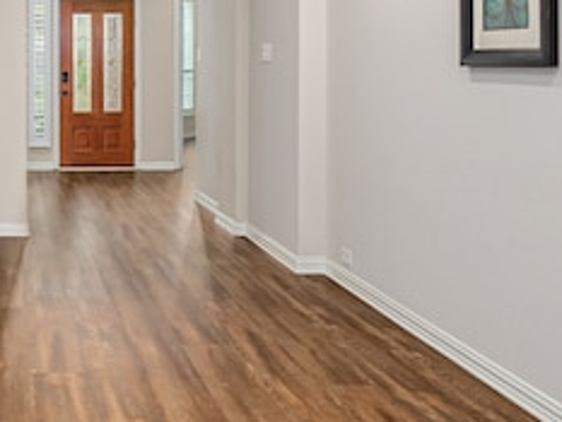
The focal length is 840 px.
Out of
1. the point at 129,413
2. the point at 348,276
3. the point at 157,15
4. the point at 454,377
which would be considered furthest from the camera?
the point at 157,15

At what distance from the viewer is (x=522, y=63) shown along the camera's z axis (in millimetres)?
3223

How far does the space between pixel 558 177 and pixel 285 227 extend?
2428 mm

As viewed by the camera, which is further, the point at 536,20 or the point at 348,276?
the point at 348,276

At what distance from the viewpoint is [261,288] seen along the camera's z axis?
4803 millimetres

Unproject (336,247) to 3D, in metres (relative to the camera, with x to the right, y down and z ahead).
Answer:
(0.29, 0.19, 5.00)

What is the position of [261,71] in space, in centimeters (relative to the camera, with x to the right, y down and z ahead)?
(-14, -95, 572)

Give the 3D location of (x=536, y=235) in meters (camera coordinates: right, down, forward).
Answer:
(0.87, 0.07, 3.25)

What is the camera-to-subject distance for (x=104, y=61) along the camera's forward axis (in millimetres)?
9801

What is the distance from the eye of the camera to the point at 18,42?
564cm

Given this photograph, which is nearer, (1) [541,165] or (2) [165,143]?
(1) [541,165]

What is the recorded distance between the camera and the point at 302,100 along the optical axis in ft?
16.4

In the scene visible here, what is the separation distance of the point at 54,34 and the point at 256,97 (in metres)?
4.72

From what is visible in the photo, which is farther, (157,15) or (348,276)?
(157,15)

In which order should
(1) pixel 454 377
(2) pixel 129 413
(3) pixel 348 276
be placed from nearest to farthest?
(2) pixel 129 413
(1) pixel 454 377
(3) pixel 348 276

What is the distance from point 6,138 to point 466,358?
11.5 ft

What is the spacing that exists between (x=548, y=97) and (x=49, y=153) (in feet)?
25.3

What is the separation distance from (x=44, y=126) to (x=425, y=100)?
270 inches

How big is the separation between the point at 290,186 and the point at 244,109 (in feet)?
3.47

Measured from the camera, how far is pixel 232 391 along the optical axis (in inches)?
129

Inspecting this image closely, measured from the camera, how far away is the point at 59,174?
944 centimetres

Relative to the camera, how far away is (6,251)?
17.6 feet

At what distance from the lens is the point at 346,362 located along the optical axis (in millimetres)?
3690
